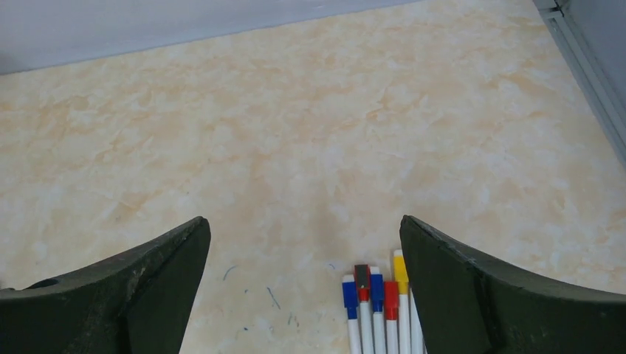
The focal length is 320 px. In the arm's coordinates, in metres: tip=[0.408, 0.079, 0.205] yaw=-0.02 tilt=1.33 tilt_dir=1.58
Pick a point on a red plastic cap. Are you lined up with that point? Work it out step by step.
Red plastic cap: at (392, 304)
Spot straight below the gripper: (333, 282)
Offset right in the image ≈ 0.054 m
Offset up in the image ≈ -0.022 m
Image right, in the arm's axes = (cos(yaw), sin(yaw)) = (cos(-0.02), sin(-0.02)) = (1.000, -0.020)
Image up, in the arm's axes = (-sin(yaw), cos(yaw)) = (0.020, 1.000)
Move = offset right * image right + offset up * image up = 0.054 * (1.000, -0.020) + (-0.022) * (0.020, 1.000) = (0.054, -0.023) m
Target = tip + move = (0.408, 0.079) + (0.054, -0.023) = (0.462, 0.056) m
Length of the move = sqrt(0.054^2 + (-0.023)^2) = 0.059 m
Lined up (within 0.02 m)? 0.059 >= 0.02, so no
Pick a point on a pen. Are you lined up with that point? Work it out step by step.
Pen: at (351, 300)
Spot straight below the gripper: (333, 282)
Offset right in the image ≈ 0.017 m
Offset up in the image ≈ -0.018 m
Image right, in the arm's axes = (cos(yaw), sin(yaw)) = (cos(-0.02), sin(-0.02)) = (1.000, -0.020)
Image up, in the arm's axes = (-sin(yaw), cos(yaw)) = (0.020, 1.000)
Move = offset right * image right + offset up * image up = 0.017 * (1.000, -0.020) + (-0.018) * (0.020, 1.000) = (0.017, -0.018) m
Target = tip + move = (0.408, 0.079) + (0.017, -0.018) = (0.425, 0.061) m
Length of the move = sqrt(0.017^2 + (-0.018)^2) = 0.025 m
Lined up (within 0.02 m)? 0.025 >= 0.02, so no
